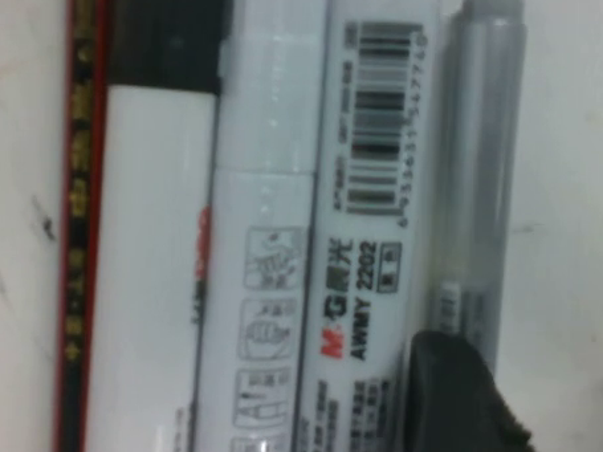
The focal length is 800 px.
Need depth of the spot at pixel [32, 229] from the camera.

12.4 cm

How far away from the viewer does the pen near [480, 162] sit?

11.6 cm

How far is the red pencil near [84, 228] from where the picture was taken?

12.1 cm

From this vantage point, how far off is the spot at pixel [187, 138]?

10.6 cm

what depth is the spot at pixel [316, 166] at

10.8 cm

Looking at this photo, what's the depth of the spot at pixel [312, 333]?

11.1 cm

